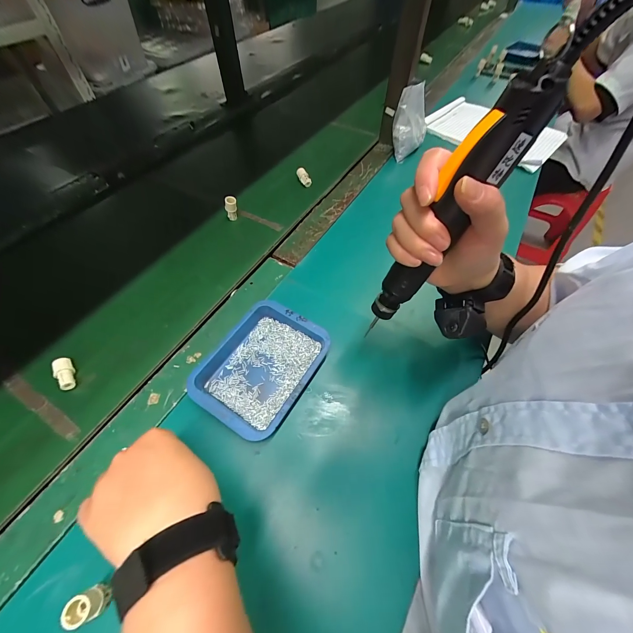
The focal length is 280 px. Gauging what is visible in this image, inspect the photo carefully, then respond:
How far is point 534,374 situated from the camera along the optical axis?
0.21 meters

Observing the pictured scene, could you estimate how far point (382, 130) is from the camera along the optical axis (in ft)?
2.09

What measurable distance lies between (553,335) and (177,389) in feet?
1.26

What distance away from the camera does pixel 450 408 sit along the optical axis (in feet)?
0.99

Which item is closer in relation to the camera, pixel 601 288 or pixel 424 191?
pixel 424 191

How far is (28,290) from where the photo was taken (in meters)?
0.59

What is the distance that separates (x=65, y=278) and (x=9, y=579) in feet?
1.78

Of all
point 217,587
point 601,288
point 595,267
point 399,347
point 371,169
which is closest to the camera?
point 217,587

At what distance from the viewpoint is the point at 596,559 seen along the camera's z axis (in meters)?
0.13

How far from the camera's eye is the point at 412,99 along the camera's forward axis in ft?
1.96

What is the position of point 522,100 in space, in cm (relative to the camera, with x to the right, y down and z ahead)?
(11.8, -12.4, 16.3)

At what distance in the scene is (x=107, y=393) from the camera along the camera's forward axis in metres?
0.35

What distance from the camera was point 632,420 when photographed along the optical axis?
15.4cm

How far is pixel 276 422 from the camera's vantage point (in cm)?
31.2

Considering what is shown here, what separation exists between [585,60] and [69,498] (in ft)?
5.57

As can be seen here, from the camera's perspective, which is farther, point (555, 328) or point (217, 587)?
point (555, 328)

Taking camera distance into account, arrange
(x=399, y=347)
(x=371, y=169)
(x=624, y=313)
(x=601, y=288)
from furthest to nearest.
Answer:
(x=371, y=169) > (x=399, y=347) > (x=601, y=288) > (x=624, y=313)

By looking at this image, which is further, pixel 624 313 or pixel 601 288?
pixel 601 288

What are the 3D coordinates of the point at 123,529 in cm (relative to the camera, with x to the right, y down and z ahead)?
(-12.4, 13.7, 18.3)

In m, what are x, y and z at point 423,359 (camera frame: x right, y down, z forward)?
(0.145, 0.058, 0.387)

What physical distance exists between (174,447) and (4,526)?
21.8 cm

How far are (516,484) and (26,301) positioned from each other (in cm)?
84.6

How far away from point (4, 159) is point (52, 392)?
606mm
